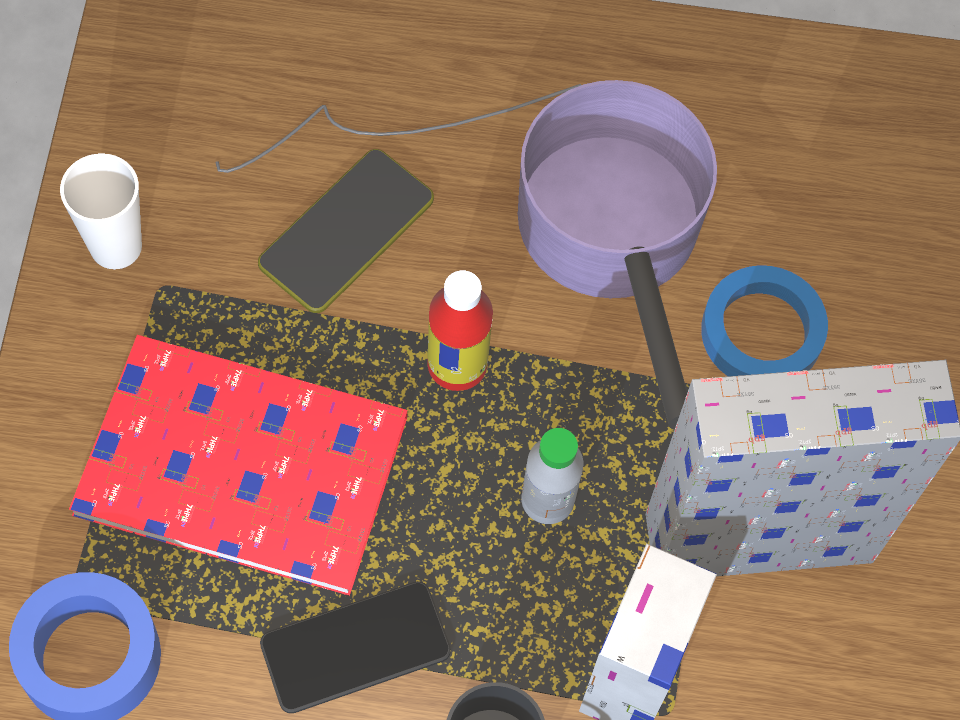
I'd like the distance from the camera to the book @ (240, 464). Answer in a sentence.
The book @ (240, 464) has a depth from the camera of 1.69 m.
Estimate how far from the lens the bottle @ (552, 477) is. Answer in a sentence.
Measured from the camera, the bottle @ (552, 477) is 1.61 m away.
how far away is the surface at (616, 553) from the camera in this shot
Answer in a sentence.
The z-distance from the camera to the surface at (616, 553) is 1.69 m.
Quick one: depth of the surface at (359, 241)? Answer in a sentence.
The surface at (359, 241) is at a depth of 1.79 m.
